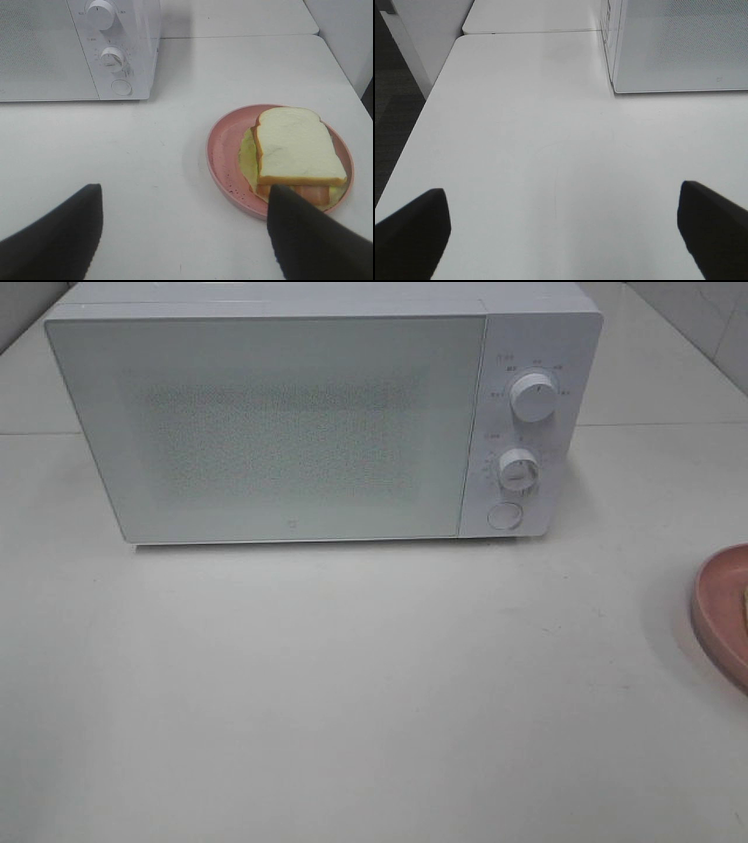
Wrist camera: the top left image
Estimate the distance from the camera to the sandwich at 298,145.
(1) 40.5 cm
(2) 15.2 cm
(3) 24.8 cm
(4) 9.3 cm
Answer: 1
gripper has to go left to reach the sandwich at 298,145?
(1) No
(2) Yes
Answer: 1
